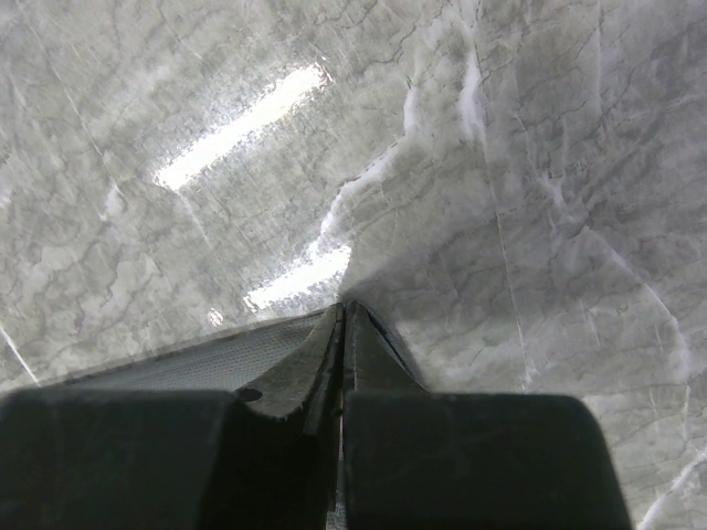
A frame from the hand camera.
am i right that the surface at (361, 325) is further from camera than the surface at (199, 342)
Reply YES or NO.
NO
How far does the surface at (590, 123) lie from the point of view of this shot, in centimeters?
Roughly 10.9 centimetres from the viewpoint.
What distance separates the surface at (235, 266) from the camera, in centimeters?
15.3 centimetres.
